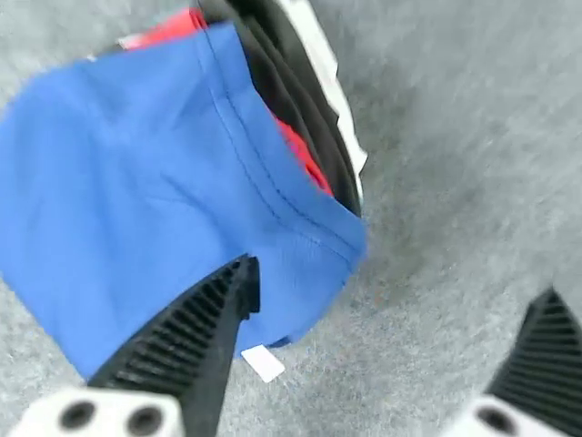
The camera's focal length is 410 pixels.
What distance separates the point at (109, 417) from the camera? -> approx. 7.1 cm
What distance separates the point at (422, 337) from the camera? -> approx. 27.9 cm
What distance separates the point at (512, 71) from the camera? -> approx. 25.9 cm
What distance separates the point at (43, 15) from the camera? -> approx. 27.7 cm
What distance separates the point at (106, 371) from the camera? -> approx. 8.6 cm
